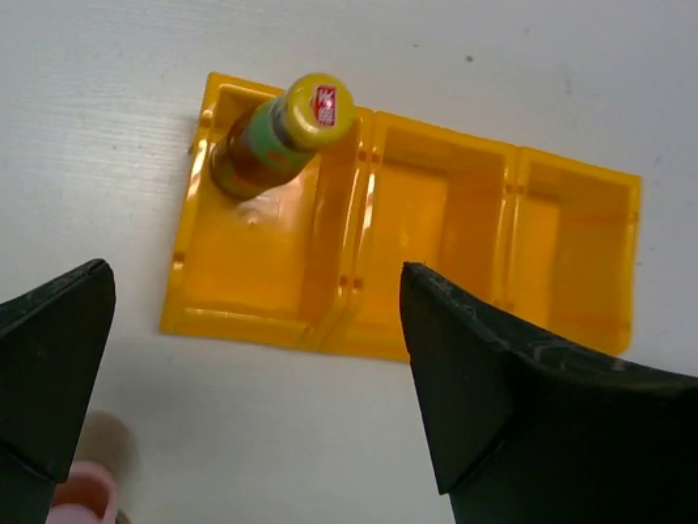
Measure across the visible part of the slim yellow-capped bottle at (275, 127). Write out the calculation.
Real size ~ 4.0 cm
Edge pixels: (261, 105), (302, 168)
Size in the image = sqrt((302 - 261)**2 + (168 - 105)**2) = 75 px
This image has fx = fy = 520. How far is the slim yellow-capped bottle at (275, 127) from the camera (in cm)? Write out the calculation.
Distance from the camera = focal length * real size / size in the image = 520 * 4.0 / 75 = 27.7 cm
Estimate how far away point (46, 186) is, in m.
0.381
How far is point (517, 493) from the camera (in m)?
0.076
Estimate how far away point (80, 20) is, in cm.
39.5
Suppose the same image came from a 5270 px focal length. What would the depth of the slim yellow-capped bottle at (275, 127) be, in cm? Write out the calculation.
Distance from the camera = focal length * real size / size in the image = 5270 * 4.0 / 75 = 281.1 cm
